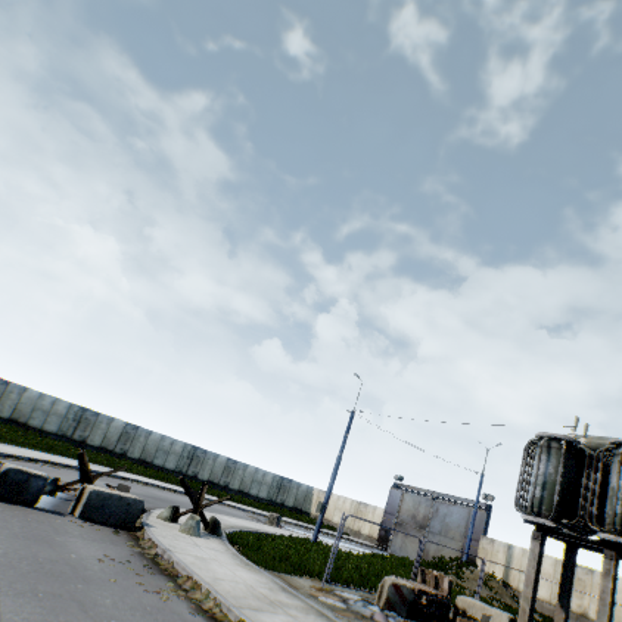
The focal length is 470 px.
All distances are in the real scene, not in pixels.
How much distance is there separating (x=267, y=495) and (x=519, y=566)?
2731 centimetres

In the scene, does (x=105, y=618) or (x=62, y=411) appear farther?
(x=62, y=411)

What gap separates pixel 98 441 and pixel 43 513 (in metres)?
33.1

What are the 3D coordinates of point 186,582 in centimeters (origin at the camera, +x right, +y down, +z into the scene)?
(-264, 590, 982)

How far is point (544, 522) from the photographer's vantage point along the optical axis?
13918 mm

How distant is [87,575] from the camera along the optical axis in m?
8.38

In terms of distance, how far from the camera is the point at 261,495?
5026 centimetres

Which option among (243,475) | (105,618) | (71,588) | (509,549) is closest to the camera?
(105,618)

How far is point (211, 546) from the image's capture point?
46.6ft

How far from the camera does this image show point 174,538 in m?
13.5

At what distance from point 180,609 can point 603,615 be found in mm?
11157

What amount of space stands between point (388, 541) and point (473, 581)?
17685 mm

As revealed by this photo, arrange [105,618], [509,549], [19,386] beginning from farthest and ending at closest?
1. [19,386]
2. [509,549]
3. [105,618]

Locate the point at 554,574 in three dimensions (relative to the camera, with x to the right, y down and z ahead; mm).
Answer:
(16597, 18044, 29856)

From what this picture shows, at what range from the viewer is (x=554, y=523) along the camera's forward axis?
13.7 m

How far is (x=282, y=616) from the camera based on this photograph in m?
8.86

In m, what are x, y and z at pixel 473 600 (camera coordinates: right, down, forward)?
(5.29, 9.46, 14.29)

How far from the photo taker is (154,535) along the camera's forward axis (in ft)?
42.4

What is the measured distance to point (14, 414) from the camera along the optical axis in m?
39.3

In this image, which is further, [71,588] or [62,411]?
[62,411]

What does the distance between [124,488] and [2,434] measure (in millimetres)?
15614

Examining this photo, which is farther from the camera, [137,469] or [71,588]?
[137,469]

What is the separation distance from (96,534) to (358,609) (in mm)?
7044
